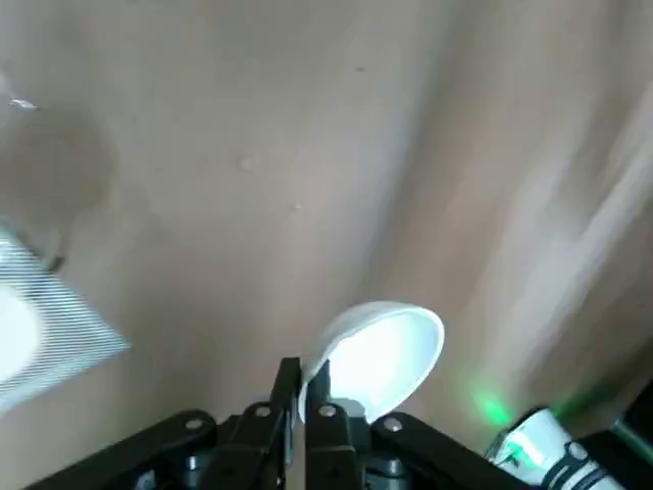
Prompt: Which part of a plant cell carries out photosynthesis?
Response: The chloroplast

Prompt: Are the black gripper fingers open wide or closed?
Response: The fingers are nearly closed, with only a narrow gap between them.

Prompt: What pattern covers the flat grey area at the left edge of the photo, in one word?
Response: Stripes

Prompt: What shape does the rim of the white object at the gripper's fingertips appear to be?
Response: Its rim looks like a rounded oval.

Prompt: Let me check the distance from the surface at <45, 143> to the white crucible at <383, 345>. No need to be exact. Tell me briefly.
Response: 292 mm

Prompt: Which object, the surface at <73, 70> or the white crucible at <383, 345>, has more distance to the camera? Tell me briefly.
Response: The surface at <73, 70> lies farther out.

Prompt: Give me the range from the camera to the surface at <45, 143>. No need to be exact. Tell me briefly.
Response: 291 mm, roughly.

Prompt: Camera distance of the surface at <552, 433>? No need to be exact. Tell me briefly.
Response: 993 mm.

